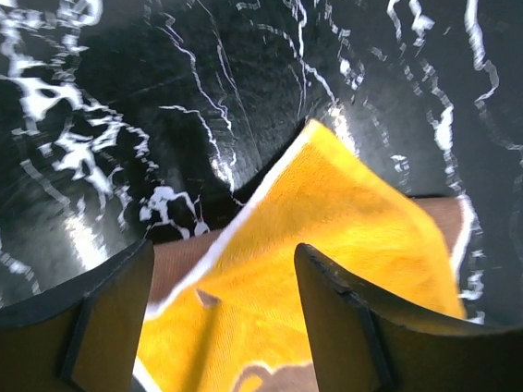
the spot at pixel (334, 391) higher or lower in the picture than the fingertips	lower
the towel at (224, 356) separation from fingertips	4.3 in
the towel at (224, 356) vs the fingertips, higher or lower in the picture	lower
